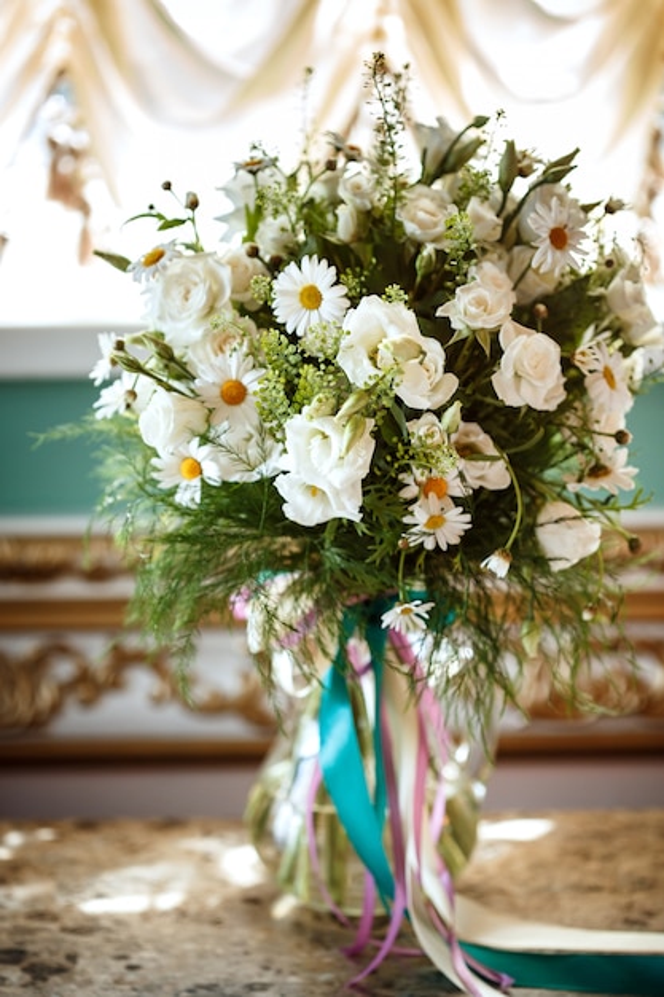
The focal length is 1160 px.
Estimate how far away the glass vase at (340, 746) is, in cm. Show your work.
Edges: (327, 669), (455, 878)
Actual span ≈ 23.4 cm
Span in pixels = √((455 − 327)² + (878 − 669)²) = 245 px
Distance from the camera = focal length × actual span / span in pixels = 1160 × 23.4 / 245 = 110.8 cm
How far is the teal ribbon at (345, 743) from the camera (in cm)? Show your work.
Edges: (374, 611), (386, 909)
Actual span ≈ 26.3 cm
Span in pixels = √((386 − 374)² + (909 − 611)²) = 298 px
Distance from the camera = focal length × actual span / span in pixels = 1160 × 26.3 / 298 = 102.4 cm
